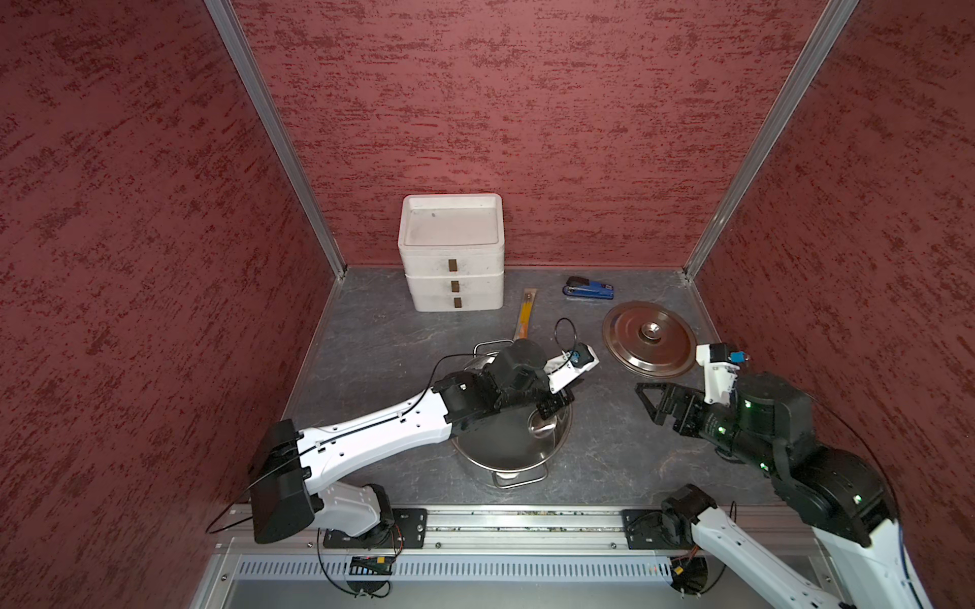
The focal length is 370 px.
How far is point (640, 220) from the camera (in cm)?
112.0
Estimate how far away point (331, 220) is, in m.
1.128
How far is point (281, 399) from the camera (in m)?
0.952
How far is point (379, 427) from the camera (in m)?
0.458
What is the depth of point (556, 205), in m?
1.079
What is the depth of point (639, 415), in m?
0.913
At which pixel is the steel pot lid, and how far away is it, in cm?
(650, 339), 103.8 cm
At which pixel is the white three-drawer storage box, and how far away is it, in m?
(451, 247), 0.931 m
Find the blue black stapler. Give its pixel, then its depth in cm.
(582, 288), 114.9 cm
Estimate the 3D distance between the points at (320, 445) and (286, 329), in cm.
64.2
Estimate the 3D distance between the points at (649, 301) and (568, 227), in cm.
34.4
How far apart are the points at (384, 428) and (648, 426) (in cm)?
68.5
